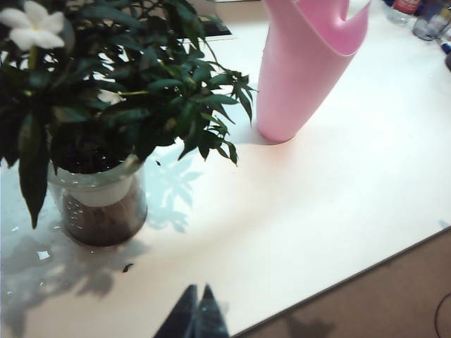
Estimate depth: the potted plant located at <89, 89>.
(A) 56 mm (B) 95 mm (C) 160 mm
(C) 160 mm
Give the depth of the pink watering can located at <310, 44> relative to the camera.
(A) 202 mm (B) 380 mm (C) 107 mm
(B) 380 mm
